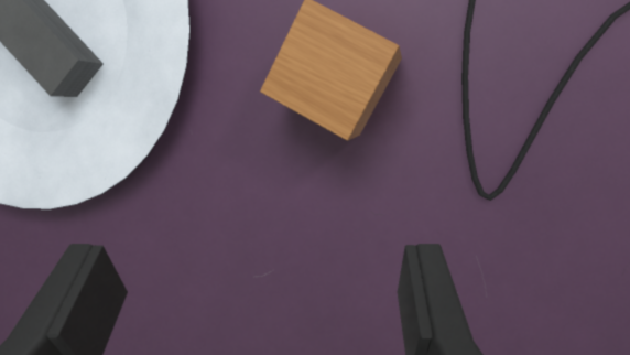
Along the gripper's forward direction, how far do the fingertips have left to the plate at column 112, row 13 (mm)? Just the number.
226
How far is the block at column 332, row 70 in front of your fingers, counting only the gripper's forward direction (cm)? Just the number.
13.6
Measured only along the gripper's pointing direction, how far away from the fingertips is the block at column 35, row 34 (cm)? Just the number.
20.4
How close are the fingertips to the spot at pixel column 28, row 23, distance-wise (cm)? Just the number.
27.5
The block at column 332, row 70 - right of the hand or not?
yes
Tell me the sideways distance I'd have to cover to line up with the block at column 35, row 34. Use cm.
left: 17.2
